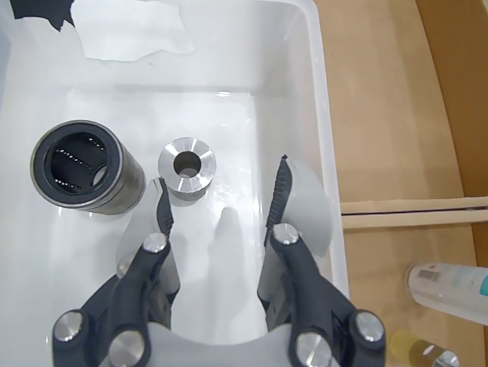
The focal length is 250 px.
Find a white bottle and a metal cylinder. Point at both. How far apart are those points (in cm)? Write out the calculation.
White bottle: pixel (446, 289), depth ≈ 17.8 cm
Metal cylinder: pixel (81, 165), depth ≈ 17.3 cm
Difference in the image plane ≈ 28.6 cm
Depth difference = 17.8 - 17.3 = 0.5 cm
Distance = √(difference in the image plane² + depth difference²) = √(28.6² + 0.5²) = 28.6 cm
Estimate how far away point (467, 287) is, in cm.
16.3
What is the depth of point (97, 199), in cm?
13.8
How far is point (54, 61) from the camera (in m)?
0.18
